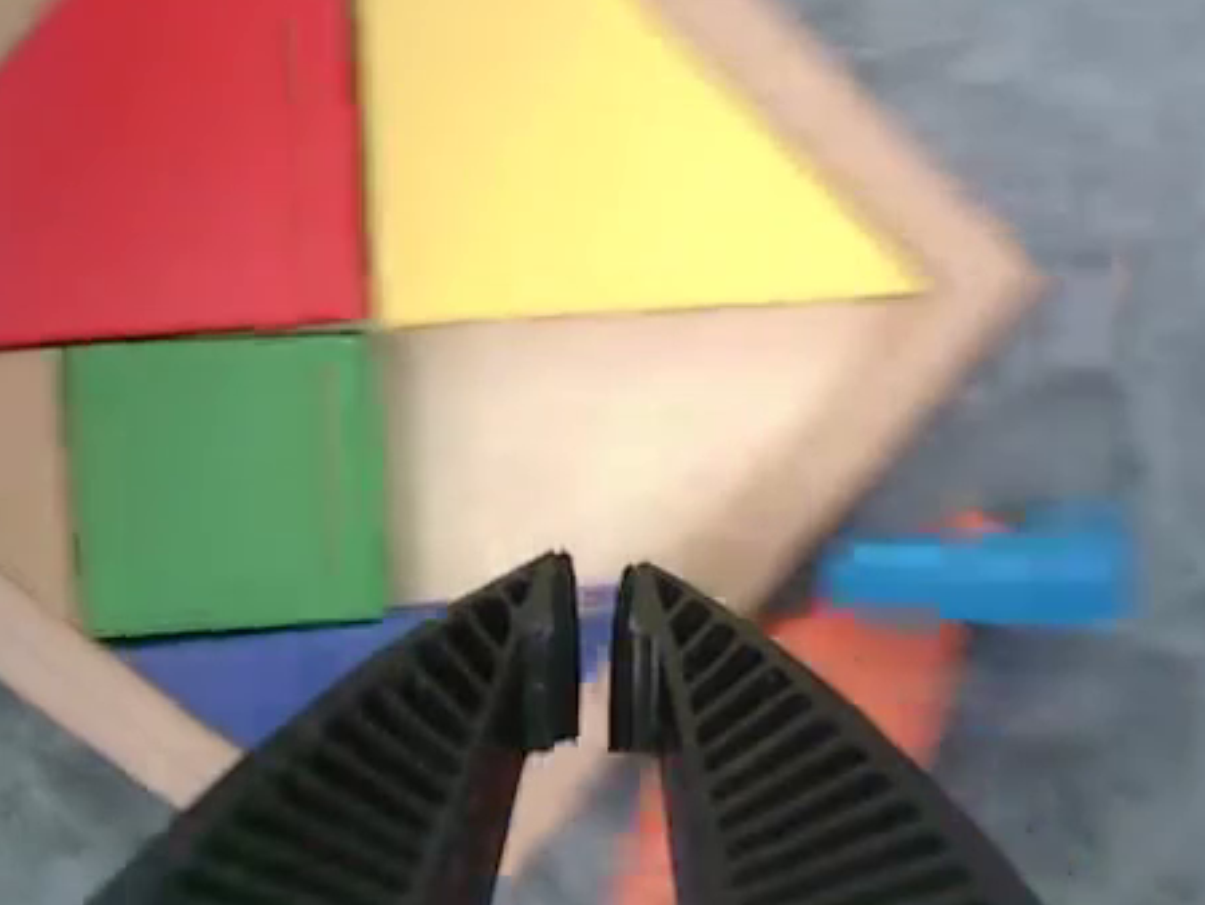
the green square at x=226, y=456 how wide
Roughly 3.6 cm.

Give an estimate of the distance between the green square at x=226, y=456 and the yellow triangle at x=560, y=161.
Roughly 5.4 cm.

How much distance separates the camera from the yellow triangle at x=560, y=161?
Roughly 14.8 cm.

